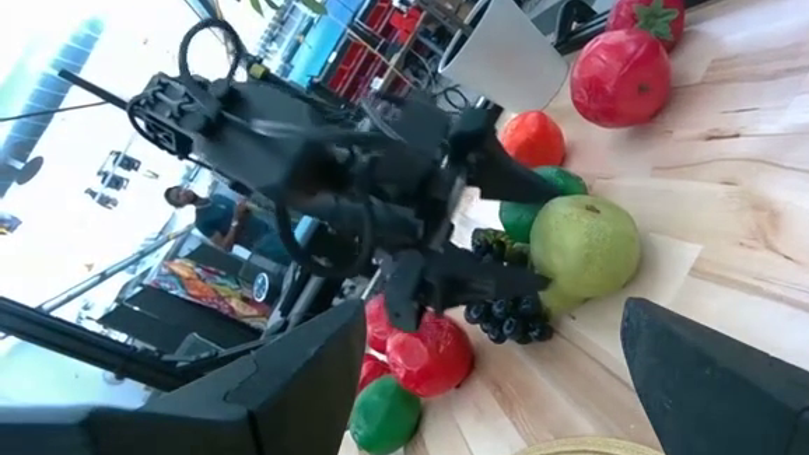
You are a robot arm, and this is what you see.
Operator: What's the sideways correction so the jaws line up with the big red fruit seen at 620,79? A rough figure will do.
Robot: Right 5in
Operator: wrist view, how much up or down to line the jaws with the big red fruit seen at 620,79? A rough figure will do.
Robot: Up 2in
Operator: Left or right: which way must the jaws travel to line up with the red pepper-like fruit seen at 430,352?
Robot: Left
Operator: how much further forward from the gripper tips to the red pepper-like fruit seen at 430,352
A rough figure will do.
Robot: About 10in
Operator: Camera frame question: should the TCP go up or down to point at the red pepper-like fruit seen at 430,352?
Robot: Down
Operator: tcp to the big red fruit seen at 620,79 along the approach axis, how far
A rough figure will do.
Robot: About 11in
